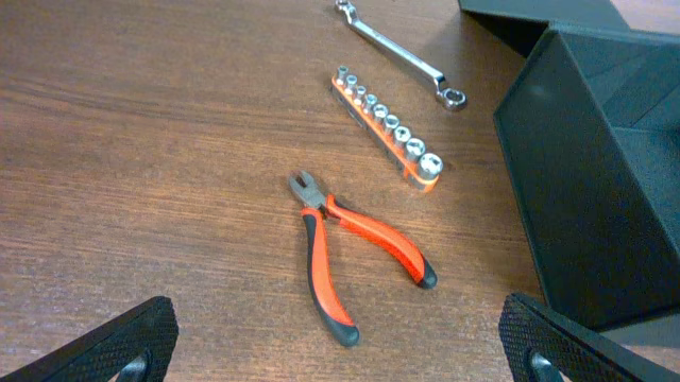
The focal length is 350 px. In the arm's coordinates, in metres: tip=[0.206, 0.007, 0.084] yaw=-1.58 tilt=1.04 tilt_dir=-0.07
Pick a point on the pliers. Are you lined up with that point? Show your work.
Pliers: at (322, 206)
Where the gripper would land, going straight down: (317, 361)
Offset right in the picture ≈ -0.002 m
Offset up in the picture ≈ 0.086 m
Picture right, in the arm's axes = (cos(yaw), sin(yaw)) = (cos(-1.58), sin(-1.58)) = (-0.009, -1.000)
Picture up, in the arm's axes = (-sin(yaw), cos(yaw)) = (1.000, -0.009)
Move = offset right * picture right + offset up * picture up = -0.002 * (-0.009, -1.000) + 0.086 * (1.000, -0.009) = (0.086, 0.001) m
Target = tip + move = (0.206, 0.007) + (0.086, 0.001) = (0.292, 0.008) m
Length of the move = sqrt(0.086^2 + 0.001^2) = 0.086 m
Lined up (within 0.02 m)? 0.086 >= 0.02, so no
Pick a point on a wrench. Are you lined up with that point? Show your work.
Wrench: at (452, 99)
Where the gripper would land, going straight down: (317, 361)
Offset right in the picture ≈ 0.103 m
Offset up in the picture ≈ 0.200 m
Picture right, in the arm's axes = (cos(yaw), sin(yaw)) = (cos(-1.58), sin(-1.58)) = (-0.009, -1.000)
Picture up, in the arm's axes = (-sin(yaw), cos(yaw)) = (1.000, -0.009)
Move = offset right * picture right + offset up * picture up = 0.103 * (-0.009, -1.000) + 0.200 * (1.000, -0.009) = (0.199, -0.105) m
Target = tip + move = (0.206, 0.007) + (0.199, -0.105) = (0.405, -0.098) m
Length of the move = sqrt(0.199^2 + (-0.105)^2) = 0.225 m
Lined up (within 0.02 m)? 0.225 >= 0.02, so no
